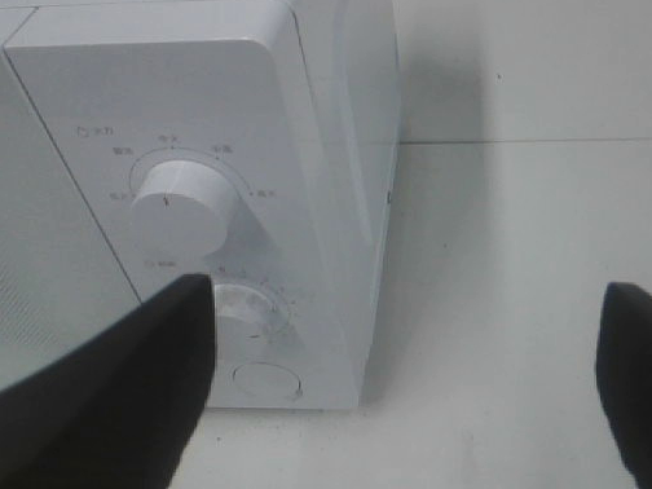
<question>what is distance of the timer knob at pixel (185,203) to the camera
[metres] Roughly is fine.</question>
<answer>0.24</answer>
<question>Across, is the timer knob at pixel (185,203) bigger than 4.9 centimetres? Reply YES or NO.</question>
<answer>NO</answer>
